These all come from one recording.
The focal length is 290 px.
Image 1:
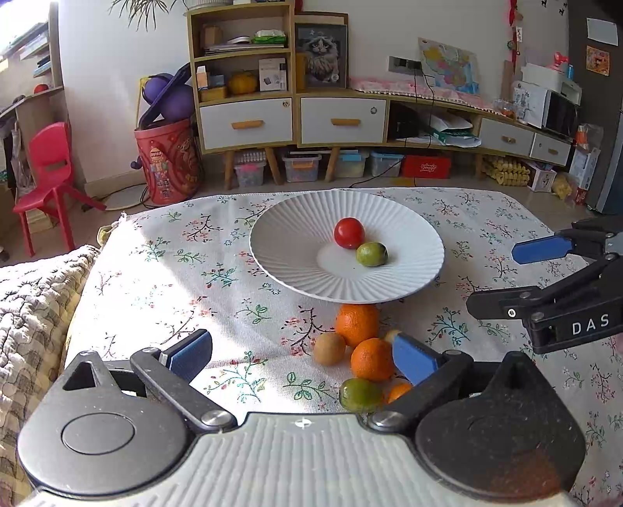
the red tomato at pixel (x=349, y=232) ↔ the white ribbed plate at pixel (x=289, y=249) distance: 7.2 cm
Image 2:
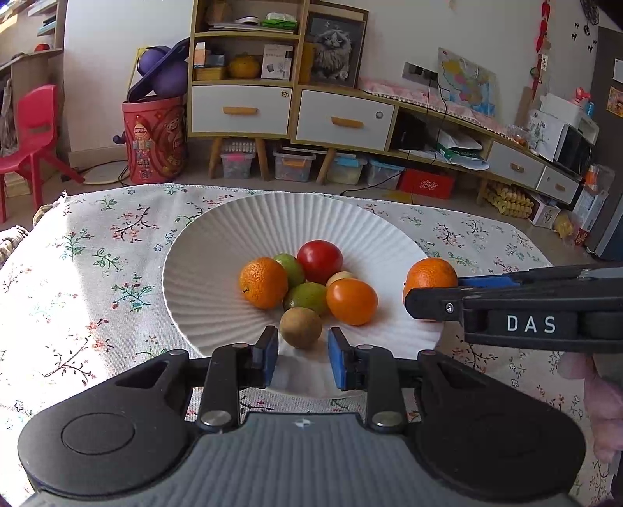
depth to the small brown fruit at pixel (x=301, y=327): 15.3 cm
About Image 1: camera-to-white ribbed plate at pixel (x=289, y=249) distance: 31.8 cm
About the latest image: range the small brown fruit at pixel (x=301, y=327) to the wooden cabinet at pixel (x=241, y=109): 97.5 cm
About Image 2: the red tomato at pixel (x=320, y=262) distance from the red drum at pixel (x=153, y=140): 101.5 cm
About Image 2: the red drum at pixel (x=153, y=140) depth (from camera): 91.8 cm
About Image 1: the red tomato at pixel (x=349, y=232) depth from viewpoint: 32.8 cm
